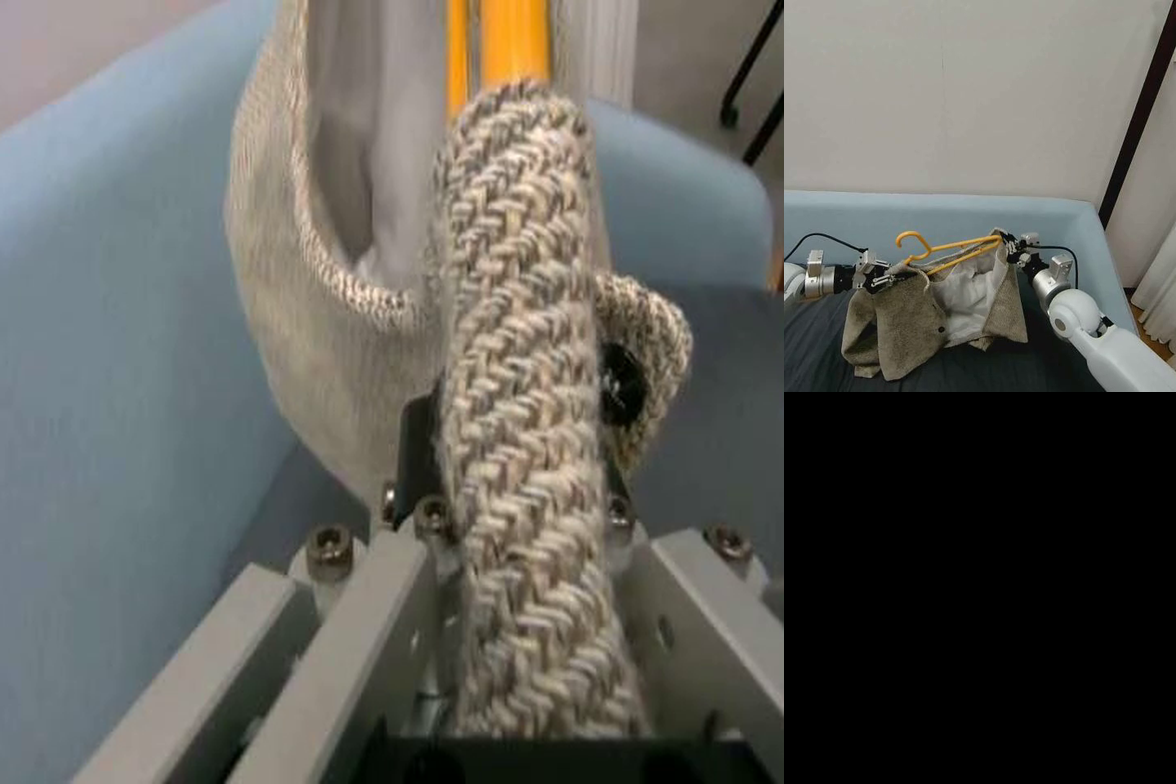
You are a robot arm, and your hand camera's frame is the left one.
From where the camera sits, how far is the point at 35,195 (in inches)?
18.23

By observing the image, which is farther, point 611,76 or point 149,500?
point 611,76

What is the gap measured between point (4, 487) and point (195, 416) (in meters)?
0.190

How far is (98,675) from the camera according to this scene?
0.533 metres

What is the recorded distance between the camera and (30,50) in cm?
53.3

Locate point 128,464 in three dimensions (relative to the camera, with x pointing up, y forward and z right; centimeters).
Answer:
(-5.4, 54.2, -25.8)

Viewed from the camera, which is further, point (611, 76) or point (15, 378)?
point (611, 76)

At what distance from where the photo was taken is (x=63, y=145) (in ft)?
1.603

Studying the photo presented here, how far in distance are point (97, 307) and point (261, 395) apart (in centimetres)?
22.6

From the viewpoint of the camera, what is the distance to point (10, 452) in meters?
0.449

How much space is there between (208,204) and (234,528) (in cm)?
29.1

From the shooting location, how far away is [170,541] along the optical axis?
593 millimetres

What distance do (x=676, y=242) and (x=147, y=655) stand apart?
0.726m

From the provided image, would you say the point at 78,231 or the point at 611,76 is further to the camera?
the point at 611,76

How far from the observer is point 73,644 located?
0.508 meters

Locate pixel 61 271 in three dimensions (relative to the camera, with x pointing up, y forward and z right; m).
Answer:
(0.077, 0.474, -0.281)

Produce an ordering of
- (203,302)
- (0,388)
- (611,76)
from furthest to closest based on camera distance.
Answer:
(611,76) → (203,302) → (0,388)

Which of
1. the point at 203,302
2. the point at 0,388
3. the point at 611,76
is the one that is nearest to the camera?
the point at 0,388

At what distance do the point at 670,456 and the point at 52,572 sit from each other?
0.600 m

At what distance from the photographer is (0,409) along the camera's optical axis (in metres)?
0.440

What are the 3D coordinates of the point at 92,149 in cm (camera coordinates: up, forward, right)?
(16.5, 50.0, -27.0)

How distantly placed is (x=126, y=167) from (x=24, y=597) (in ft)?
0.980

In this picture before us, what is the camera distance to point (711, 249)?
648 mm
